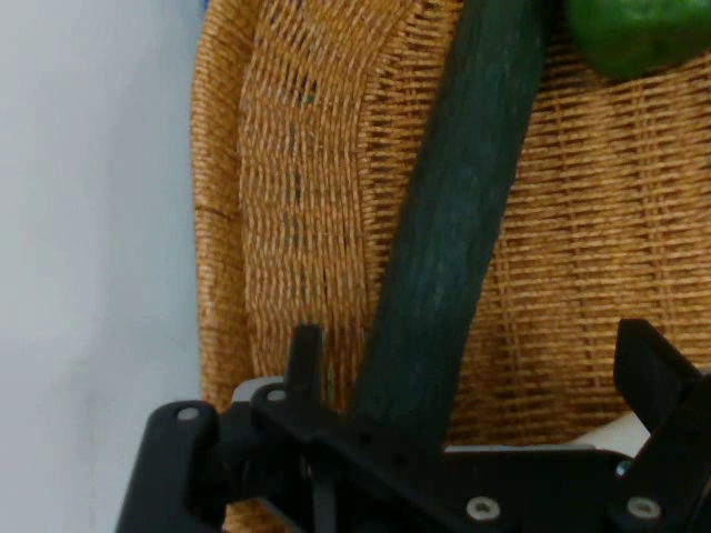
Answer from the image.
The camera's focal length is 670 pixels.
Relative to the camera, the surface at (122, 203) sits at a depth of 15.6 in.
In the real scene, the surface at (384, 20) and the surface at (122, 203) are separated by 7.3 in, point to point.
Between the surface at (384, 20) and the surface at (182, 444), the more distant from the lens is the surface at (384, 20).
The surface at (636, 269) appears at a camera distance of 10.5 in.
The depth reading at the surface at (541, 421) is 10.6 in.
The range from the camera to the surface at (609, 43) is 9.5 in.
